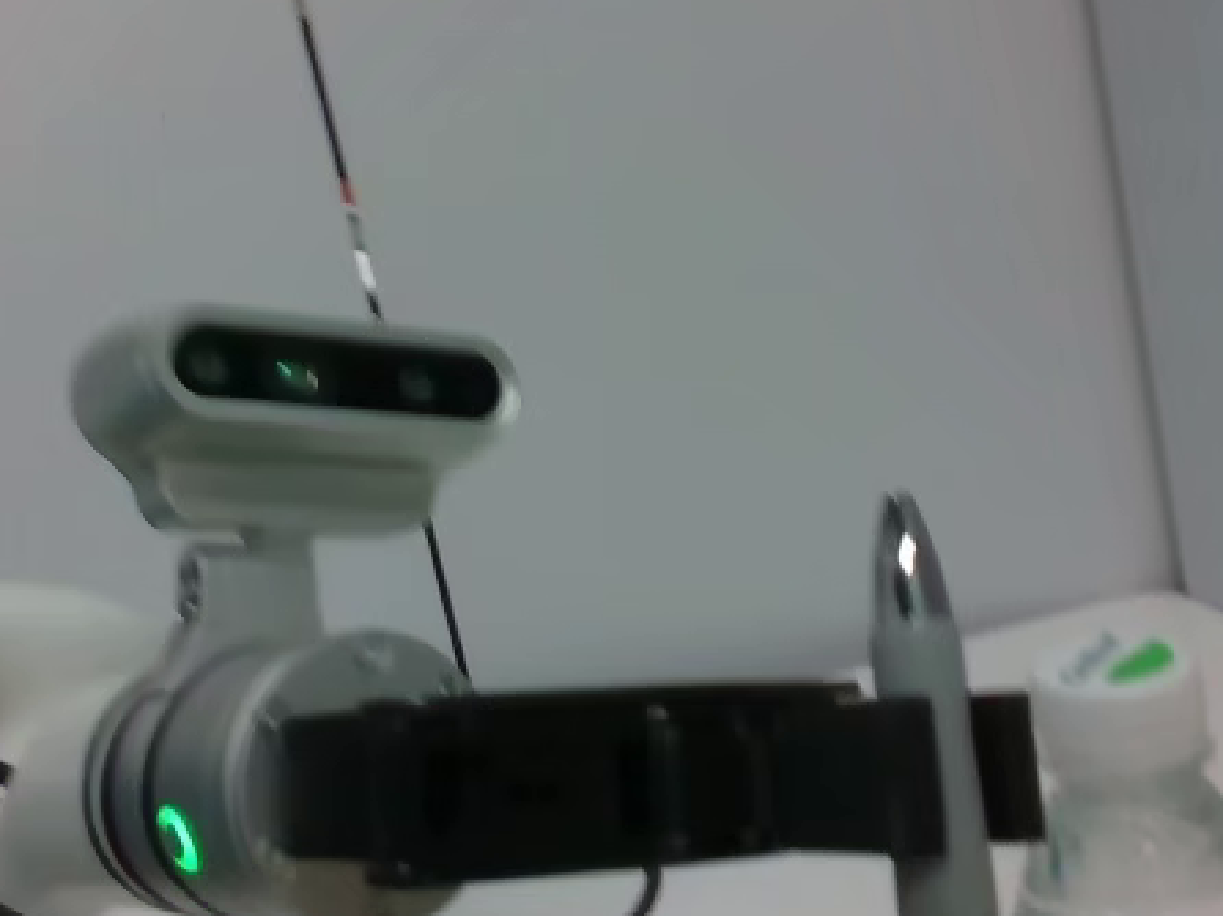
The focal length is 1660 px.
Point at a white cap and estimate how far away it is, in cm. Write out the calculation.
Pixel: (1114, 697)
Edges: (1108, 634), (1128, 778)
Size in the image = sqrt((1128 - 1108)^2 + (778 - 634)^2) = 145 px
Actual size ≈ 2.9 cm
Depth = focal length * actual size / size in the image = 1660 * 2.9 / 145 = 33.2 cm
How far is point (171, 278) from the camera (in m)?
0.739
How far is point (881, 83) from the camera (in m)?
0.757
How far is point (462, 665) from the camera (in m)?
0.802
